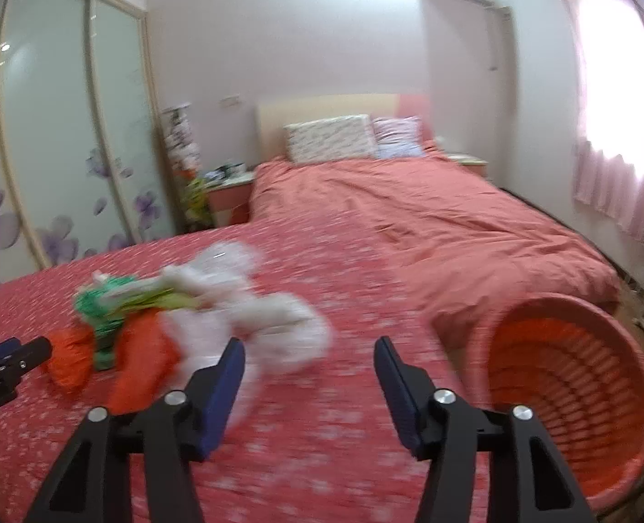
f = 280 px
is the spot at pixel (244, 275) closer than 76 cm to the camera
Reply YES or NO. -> YES
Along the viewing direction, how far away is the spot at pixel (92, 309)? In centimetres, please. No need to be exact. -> approximately 25 cm
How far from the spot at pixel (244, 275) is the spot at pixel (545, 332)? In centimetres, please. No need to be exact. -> approximately 42 cm
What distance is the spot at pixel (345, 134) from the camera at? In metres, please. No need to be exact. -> approximately 2.05 m
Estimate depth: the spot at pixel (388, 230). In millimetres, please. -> approximately 1026 mm
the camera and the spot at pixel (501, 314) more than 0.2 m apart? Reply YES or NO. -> YES
